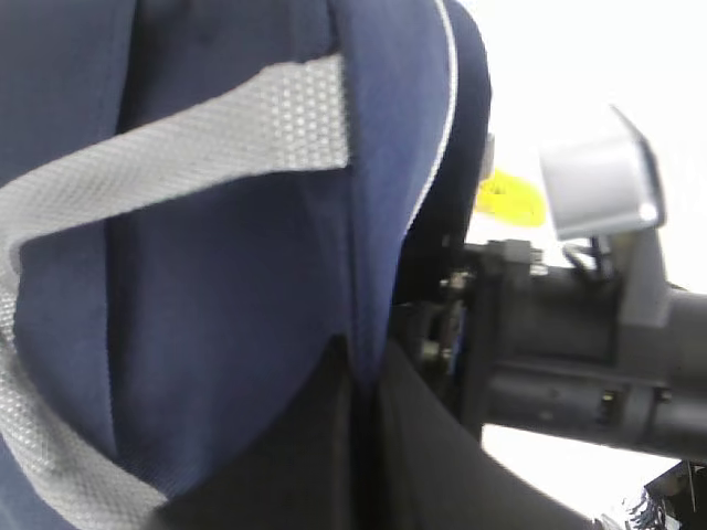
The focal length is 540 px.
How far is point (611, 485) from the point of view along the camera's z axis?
1.768 feet

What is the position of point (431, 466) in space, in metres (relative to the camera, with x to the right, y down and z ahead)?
(0.010, 0.028, 0.070)

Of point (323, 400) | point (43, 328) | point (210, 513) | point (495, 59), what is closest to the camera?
point (210, 513)

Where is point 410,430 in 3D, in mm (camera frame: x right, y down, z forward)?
(8, 27, 80)

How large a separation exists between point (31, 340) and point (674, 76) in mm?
584

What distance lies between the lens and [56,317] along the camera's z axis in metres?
0.129

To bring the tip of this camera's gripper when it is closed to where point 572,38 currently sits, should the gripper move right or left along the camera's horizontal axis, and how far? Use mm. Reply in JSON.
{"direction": "right", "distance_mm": 180}

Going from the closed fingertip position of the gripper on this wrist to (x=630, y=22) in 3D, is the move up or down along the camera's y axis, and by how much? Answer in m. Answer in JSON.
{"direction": "up", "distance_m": 0.233}

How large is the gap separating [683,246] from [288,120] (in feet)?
1.841

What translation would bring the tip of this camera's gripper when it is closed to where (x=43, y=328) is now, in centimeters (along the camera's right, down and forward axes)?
(-7.6, -1.2, 0.9)

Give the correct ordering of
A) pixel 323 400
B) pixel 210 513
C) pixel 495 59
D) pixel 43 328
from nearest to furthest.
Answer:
1. pixel 210 513
2. pixel 323 400
3. pixel 43 328
4. pixel 495 59

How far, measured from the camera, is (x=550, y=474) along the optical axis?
0.492 m

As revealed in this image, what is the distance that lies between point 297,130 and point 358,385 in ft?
0.162

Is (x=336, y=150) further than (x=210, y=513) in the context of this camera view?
Yes

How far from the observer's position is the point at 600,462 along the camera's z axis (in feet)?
1.730

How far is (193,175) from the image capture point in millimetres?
108

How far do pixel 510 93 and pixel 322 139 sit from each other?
0.366m

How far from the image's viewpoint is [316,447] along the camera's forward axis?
0.242 ft

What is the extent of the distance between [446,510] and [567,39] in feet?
1.556

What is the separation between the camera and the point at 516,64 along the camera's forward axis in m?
0.431

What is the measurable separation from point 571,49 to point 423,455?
463 millimetres

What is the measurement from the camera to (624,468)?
0.548 meters

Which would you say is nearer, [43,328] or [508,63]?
[43,328]

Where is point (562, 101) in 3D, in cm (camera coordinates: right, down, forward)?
(17.4, -12.2, 45.7)

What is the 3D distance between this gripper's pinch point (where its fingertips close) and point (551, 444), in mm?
434

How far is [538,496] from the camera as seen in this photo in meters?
0.063

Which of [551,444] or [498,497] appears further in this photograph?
[551,444]
